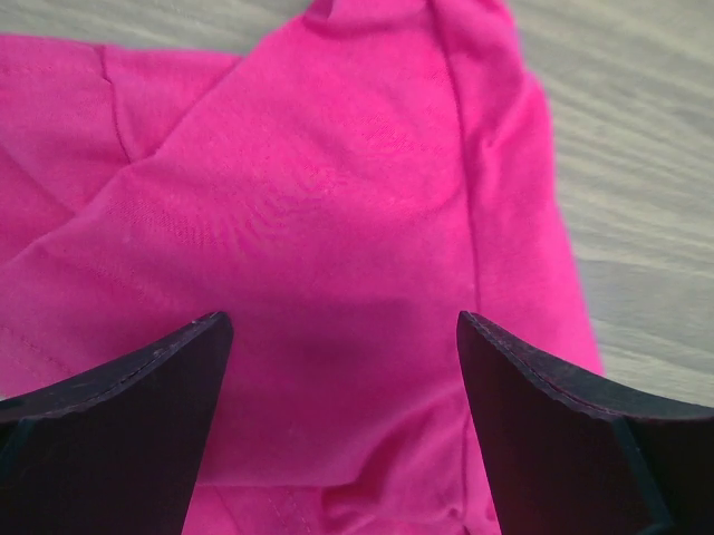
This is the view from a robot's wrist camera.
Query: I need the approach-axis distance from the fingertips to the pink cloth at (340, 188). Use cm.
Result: 4.5
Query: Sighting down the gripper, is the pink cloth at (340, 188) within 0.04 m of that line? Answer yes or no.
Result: Yes
